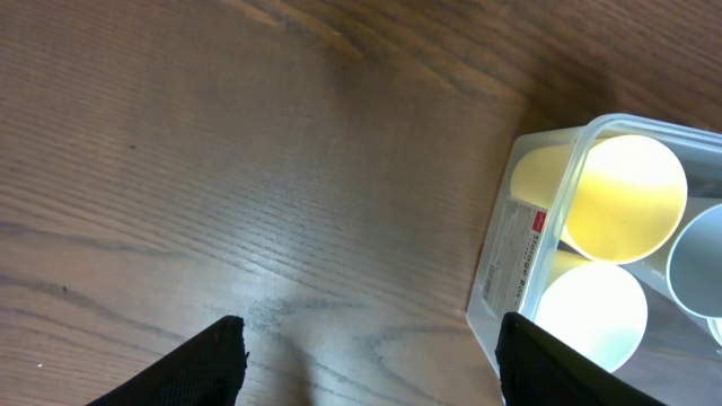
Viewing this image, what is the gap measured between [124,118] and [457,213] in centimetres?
25.5

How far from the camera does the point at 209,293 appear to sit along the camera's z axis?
285 mm

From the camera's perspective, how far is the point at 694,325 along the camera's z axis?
33.6 centimetres

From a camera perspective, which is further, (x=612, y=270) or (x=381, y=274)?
(x=381, y=274)

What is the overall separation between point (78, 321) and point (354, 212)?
229 millimetres

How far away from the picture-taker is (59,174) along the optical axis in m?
0.257

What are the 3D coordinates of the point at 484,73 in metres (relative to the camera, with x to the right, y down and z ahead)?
(0.090, -0.098, 0.274)

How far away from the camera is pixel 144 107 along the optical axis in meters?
0.255

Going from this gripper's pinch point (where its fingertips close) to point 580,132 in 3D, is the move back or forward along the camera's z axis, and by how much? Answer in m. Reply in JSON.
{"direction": "forward", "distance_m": 0.100}

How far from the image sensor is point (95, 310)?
27.8cm

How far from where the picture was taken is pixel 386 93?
0.270m

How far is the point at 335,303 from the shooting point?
0.973 feet

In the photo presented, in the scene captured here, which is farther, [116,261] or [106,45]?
[116,261]

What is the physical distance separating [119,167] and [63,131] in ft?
0.139

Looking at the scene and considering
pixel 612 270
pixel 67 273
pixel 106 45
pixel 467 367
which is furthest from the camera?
pixel 467 367

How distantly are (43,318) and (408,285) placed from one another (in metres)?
0.282

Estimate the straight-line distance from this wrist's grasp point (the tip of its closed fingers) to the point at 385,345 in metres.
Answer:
0.230

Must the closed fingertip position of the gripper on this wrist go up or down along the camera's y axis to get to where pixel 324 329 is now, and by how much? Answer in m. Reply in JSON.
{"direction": "down", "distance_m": 0.070}

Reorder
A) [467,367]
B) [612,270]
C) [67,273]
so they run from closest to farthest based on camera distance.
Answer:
[612,270] → [67,273] → [467,367]

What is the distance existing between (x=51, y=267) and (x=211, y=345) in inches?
10.92

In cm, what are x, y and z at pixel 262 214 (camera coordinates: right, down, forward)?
(-7.7, 0.8, 27.7)

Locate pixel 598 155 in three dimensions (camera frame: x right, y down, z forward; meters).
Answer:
(0.136, -0.028, 0.211)

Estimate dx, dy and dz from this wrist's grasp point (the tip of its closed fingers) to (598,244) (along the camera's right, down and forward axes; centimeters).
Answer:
(14.3, -0.9, 12.5)

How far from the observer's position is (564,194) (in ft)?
0.640

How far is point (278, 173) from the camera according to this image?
10.74 inches

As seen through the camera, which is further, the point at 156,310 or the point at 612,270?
the point at 156,310

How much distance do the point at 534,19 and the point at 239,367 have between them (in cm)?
29.7
